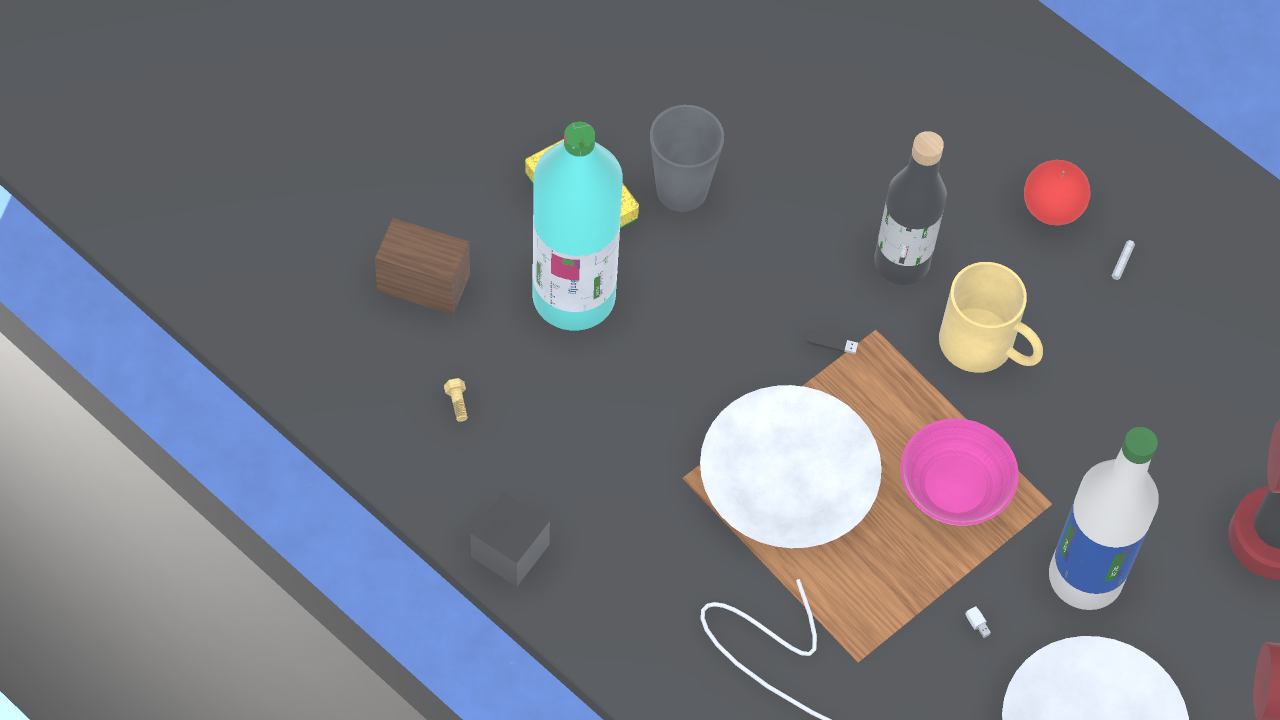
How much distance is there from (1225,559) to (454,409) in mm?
800

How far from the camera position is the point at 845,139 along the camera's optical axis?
10.639 feet

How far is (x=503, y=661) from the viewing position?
3862 millimetres

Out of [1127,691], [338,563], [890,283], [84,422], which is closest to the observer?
[84,422]

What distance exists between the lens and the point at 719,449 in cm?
304.1

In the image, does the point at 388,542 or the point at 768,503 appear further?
the point at 388,542

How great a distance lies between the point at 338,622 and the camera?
7.970 ft

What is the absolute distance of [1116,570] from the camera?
2.907 m

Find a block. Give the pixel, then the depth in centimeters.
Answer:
(422,266), 306.5 centimeters

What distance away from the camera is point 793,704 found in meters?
2.928

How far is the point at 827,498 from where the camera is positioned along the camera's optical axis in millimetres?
3030

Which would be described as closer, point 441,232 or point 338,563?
point 441,232

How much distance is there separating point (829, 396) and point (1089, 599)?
13.35 inches

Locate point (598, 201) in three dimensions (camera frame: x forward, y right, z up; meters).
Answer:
(2.910, -0.041, 0.155)

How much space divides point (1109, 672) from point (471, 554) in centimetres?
64.5

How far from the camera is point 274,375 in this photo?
121.25 inches

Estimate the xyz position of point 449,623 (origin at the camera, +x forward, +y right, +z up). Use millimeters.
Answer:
(3884, -249, -344)

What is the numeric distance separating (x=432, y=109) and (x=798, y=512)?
2.026 ft
